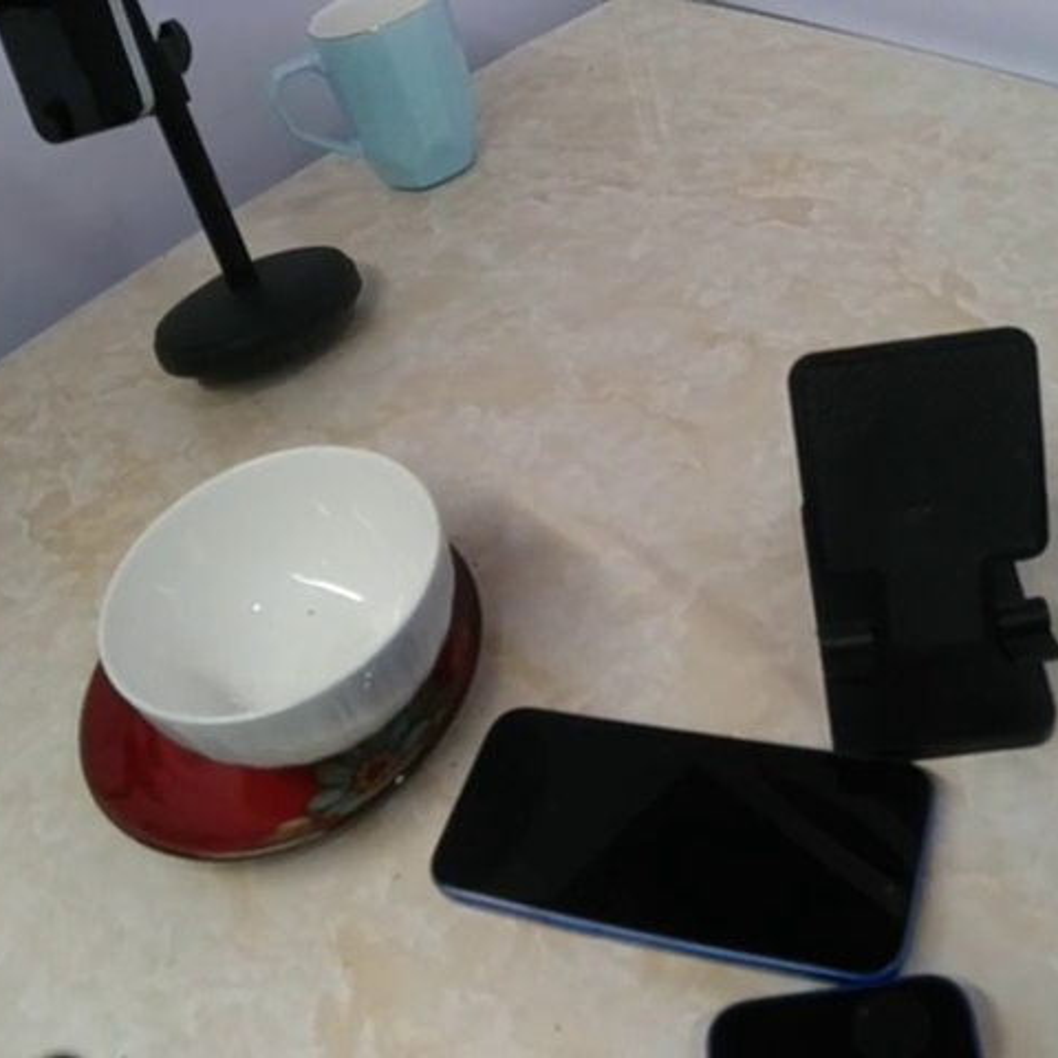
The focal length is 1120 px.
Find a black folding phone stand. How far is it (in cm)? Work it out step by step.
Position in the image: (920, 441)
Endpoints: (809, 559), (1048, 534)
Size in pixels = sqrt((1048 - 809)**2 + (559 - 534)**2) = 240 px
True size ~ 6.9 cm
Depth = focal length * true size / size in pixels = 1120 * 6.9 / 240 = 32.2 cm
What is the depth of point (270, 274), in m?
0.575
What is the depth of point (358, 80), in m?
0.600
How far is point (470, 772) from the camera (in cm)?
36.2
